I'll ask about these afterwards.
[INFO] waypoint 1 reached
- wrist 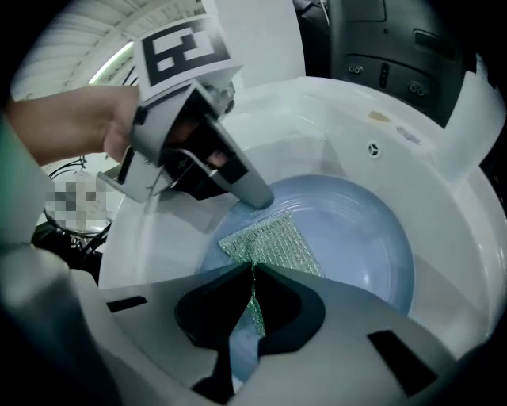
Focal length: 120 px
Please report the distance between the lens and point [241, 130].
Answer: Approximately 24.4 cm.
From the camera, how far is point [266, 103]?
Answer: It's roughly 27.2 cm from the lens.
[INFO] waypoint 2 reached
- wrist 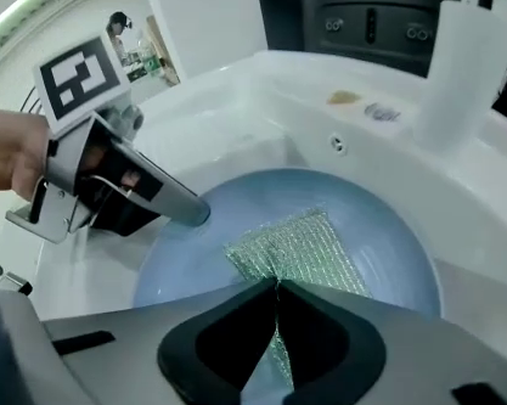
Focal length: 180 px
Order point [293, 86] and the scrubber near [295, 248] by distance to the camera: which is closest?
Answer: The scrubber near [295, 248] sits closer.
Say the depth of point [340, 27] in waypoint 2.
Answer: Approximately 33.5 cm.
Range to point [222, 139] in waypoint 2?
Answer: The depth is 28.6 cm.
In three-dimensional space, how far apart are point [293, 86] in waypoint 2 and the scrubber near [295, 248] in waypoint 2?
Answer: Just about 23.8 cm.
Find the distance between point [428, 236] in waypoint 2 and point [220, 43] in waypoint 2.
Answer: Straight line: 54.4 cm.
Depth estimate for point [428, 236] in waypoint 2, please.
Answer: It's 12.1 cm away.
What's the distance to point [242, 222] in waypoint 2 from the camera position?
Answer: Depth: 18.6 cm.
